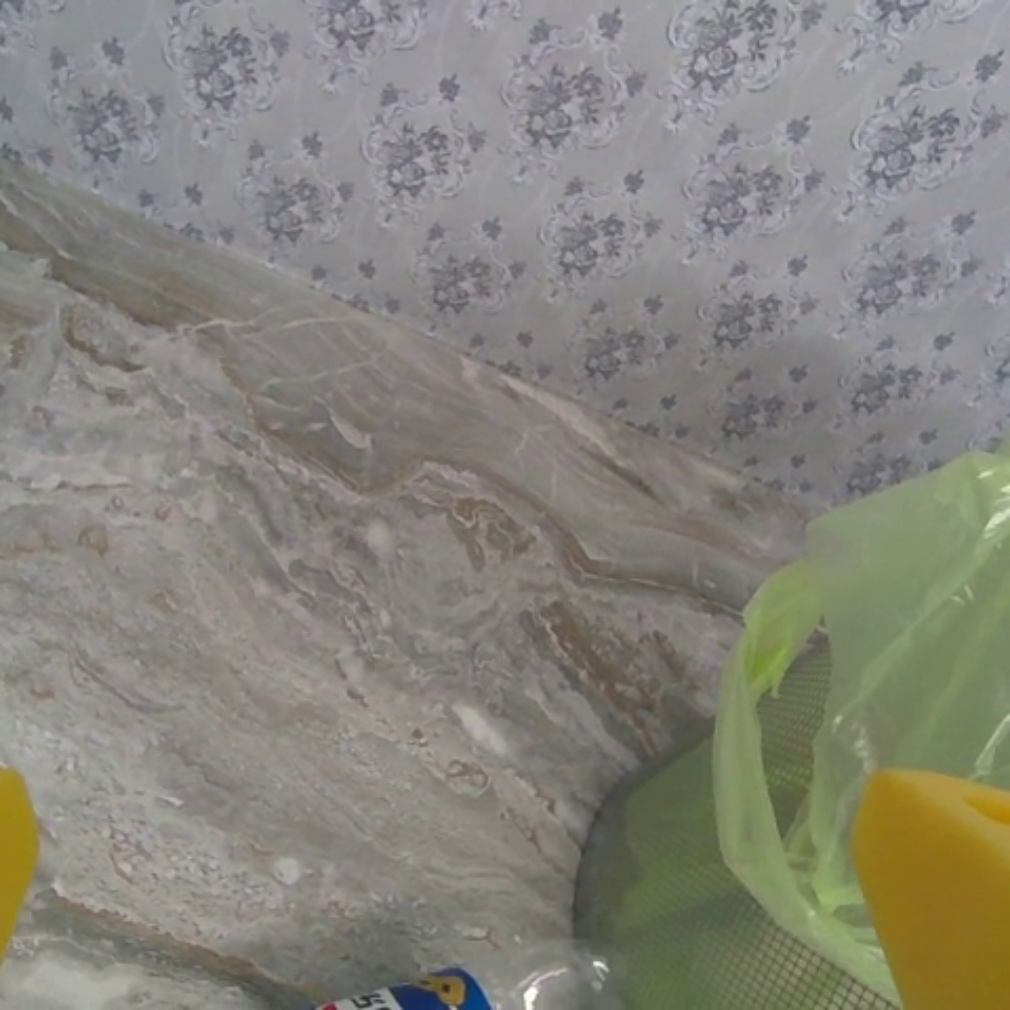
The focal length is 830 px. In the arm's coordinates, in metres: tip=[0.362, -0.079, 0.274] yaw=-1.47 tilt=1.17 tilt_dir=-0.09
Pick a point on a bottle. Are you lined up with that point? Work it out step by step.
Bottle: at (539, 977)
Where the gripper would land if lowered vertically: below the image
Error right in the image: about 0.159 m
Error up in the image: about 0.033 m
Image right, in the arm's axes = (cos(yaw), sin(yaw)) = (cos(-1.47), sin(-1.47)) = (0.101, -0.995)
Image up, in the arm's axes = (-sin(yaw), cos(yaw)) = (0.995, 0.101)
Move = error right * image right + error up * image up = 0.159 * (0.101, -0.995) + 0.033 * (0.995, 0.101) = (0.049, -0.155) m
Goal = tip + move = (0.362, -0.079) + (0.049, -0.155) = (0.411, -0.234) m
Distance to move = sqrt(0.049^2 + (-0.155)^2) = 0.163 m
Lined up (within 0.02 m)? 0.163 >= 0.02, so no
